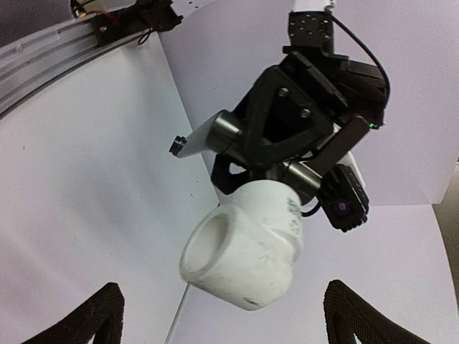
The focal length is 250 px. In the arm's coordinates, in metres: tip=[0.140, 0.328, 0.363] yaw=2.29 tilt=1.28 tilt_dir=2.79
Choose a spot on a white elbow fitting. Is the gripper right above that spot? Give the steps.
White elbow fitting: pixel (239, 254)
Going straight down, the gripper lands at: (229, 296)
Error right in the image: about -0.011 m, after correcting for the viewing angle (in raw pixels, the point is right of the landing spot)
Error up in the image: about 0.023 m
Image right, in the arm's axes = (cos(yaw), sin(yaw)) = (cos(2.29), sin(2.29)) = (-0.659, 0.752)
Image up, in the arm's axes = (-sin(yaw), cos(yaw)) = (-0.752, -0.659)
Move = error right * image right + error up * image up = -0.011 * (-0.659, 0.752) + 0.023 * (-0.752, -0.659) = (-0.010, -0.023) m
Goal = tip + move = (0.140, 0.328) + (-0.010, -0.023) = (0.130, 0.305) m
Length of the move = sqrt((-0.010)^2 + (-0.023)^2) = 0.025 m
Lined up (within 0.02 m)? 0.025 >= 0.02, so no
